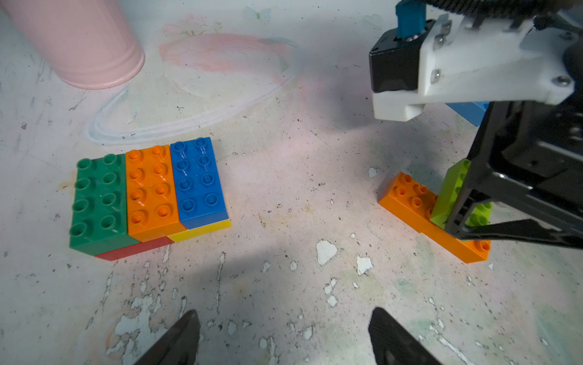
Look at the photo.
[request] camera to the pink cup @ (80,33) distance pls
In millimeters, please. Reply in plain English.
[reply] From where the picture was taken, the pink cup @ (80,33) is about 186 mm away.
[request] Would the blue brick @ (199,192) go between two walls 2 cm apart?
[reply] no
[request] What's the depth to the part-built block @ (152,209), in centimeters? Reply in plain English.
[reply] The camera sees the part-built block @ (152,209) at a depth of 14.2 cm.
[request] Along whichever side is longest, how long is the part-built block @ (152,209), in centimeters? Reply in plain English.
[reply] Measured end to end, the part-built block @ (152,209) is approximately 6.4 cm.
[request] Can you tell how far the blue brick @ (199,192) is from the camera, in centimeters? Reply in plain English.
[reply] The blue brick @ (199,192) is at a depth of 15.0 cm.
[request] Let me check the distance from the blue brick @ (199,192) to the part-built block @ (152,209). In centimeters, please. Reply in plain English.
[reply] The 3D distance between the blue brick @ (199,192) and the part-built block @ (152,209) comes to 3.2 cm.
